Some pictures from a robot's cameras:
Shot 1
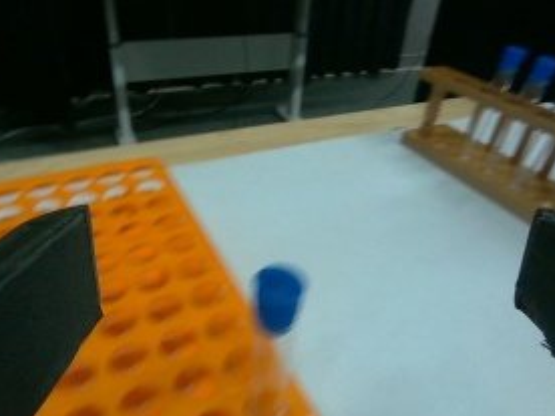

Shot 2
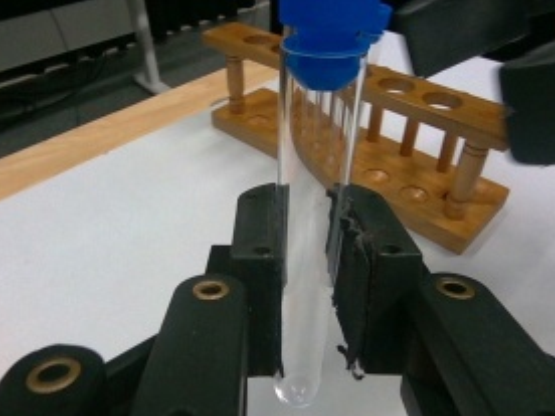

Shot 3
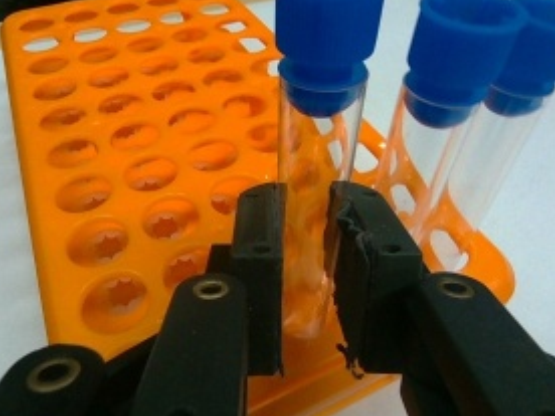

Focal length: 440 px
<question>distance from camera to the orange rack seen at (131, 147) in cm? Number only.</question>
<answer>16.0</answer>
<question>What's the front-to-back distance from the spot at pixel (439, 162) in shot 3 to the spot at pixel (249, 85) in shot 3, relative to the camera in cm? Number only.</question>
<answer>9.8</answer>
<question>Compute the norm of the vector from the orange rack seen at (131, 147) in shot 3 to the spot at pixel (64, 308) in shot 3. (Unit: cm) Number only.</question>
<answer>6.7</answer>
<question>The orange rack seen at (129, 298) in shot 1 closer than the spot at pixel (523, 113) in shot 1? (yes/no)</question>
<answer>yes</answer>
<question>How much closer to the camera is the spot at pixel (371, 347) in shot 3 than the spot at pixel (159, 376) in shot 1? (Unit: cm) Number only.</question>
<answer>10.2</answer>
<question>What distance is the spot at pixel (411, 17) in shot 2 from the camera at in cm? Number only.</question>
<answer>14.0</answer>
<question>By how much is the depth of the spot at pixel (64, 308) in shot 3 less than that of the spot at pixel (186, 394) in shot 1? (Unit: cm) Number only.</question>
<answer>6.4</answer>
